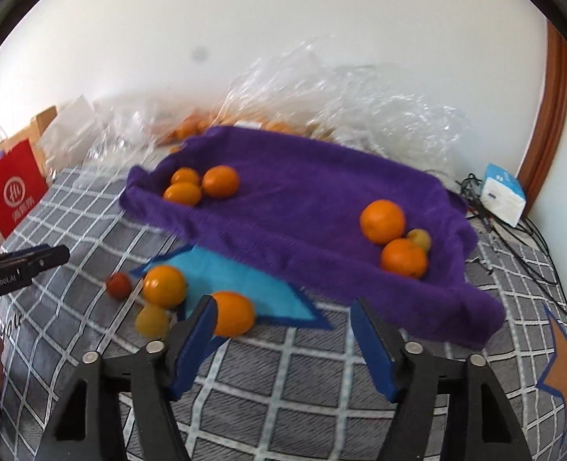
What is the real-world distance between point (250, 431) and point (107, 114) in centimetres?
78.7

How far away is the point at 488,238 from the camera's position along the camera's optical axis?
237mm

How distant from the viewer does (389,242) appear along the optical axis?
0.197m

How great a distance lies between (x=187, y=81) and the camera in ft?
1.390

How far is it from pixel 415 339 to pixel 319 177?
224 mm

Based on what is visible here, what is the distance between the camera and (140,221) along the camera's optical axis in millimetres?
228

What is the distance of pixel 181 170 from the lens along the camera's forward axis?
248 millimetres

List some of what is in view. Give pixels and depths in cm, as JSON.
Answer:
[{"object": "small yellow fruit", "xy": [152, 319], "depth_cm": 13.3}, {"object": "purple towel", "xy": [299, 215], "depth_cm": 24.0}, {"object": "small yellowish fruit", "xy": [421, 239], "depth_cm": 19.4}, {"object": "small red fruit", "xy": [118, 284], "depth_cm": 15.2}]

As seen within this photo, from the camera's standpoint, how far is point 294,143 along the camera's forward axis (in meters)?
0.324

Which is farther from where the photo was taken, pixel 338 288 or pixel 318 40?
pixel 318 40

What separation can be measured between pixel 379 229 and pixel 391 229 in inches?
0.43

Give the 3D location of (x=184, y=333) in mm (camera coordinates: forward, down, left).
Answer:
(77, 38, 37)

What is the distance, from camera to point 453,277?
0.515 ft

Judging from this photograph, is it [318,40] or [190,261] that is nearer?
[190,261]

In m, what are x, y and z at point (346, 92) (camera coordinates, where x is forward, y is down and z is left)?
(0.354, -0.240, -0.108)

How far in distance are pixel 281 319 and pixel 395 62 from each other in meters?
0.457

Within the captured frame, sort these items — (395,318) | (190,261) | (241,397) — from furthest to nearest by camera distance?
(190,261) → (395,318) → (241,397)

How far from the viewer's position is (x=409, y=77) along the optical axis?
0.331 m
